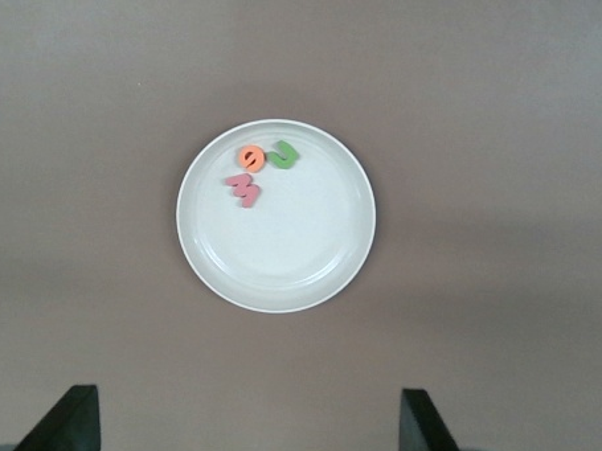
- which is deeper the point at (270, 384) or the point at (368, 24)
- the point at (270, 384)
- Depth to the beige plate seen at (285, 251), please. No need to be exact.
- about 21 in
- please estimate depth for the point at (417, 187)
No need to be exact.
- about 21 in
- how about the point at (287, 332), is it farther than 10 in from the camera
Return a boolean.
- true
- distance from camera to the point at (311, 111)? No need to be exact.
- about 20 in
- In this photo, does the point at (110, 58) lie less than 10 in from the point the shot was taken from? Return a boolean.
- false
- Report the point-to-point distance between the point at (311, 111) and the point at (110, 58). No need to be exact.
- about 8 in
